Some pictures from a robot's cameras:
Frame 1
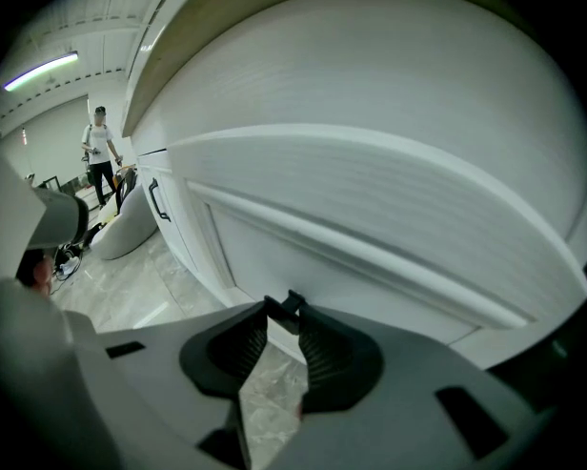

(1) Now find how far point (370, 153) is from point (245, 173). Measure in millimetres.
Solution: 81 mm
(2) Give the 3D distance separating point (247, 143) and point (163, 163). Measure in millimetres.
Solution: 253 mm
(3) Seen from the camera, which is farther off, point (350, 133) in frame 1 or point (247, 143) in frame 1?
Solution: point (247, 143) in frame 1
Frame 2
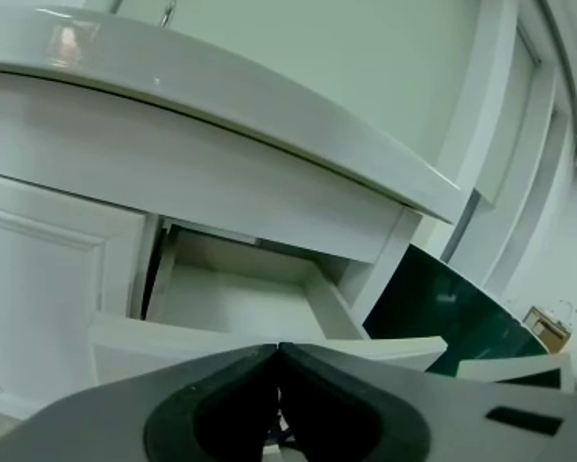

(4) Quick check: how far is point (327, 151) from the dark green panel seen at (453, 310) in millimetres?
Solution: 390 mm
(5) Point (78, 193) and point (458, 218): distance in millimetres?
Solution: 427 mm
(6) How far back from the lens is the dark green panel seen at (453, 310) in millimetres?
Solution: 371 mm
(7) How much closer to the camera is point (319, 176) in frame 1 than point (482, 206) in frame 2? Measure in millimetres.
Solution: 1529 mm
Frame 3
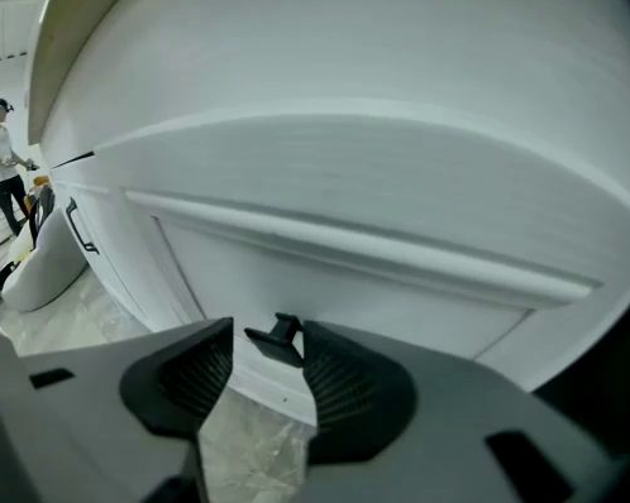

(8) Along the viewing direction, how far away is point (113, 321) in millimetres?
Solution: 517 mm
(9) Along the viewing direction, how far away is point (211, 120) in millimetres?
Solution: 52 mm
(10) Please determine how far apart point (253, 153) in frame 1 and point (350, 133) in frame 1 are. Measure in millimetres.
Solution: 60 mm
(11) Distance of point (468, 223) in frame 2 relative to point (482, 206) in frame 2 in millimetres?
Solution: 179 mm
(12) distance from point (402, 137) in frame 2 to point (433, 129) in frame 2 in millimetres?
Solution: 225 mm
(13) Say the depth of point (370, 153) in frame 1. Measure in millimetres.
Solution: 51 mm
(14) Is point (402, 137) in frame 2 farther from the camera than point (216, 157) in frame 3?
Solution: yes
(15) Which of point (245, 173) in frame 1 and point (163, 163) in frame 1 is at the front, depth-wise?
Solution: point (245, 173) in frame 1
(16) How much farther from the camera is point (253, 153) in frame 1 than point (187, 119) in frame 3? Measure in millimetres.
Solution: 31 mm
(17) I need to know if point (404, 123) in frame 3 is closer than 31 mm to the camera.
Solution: no
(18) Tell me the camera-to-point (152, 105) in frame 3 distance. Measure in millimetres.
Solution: 51 mm
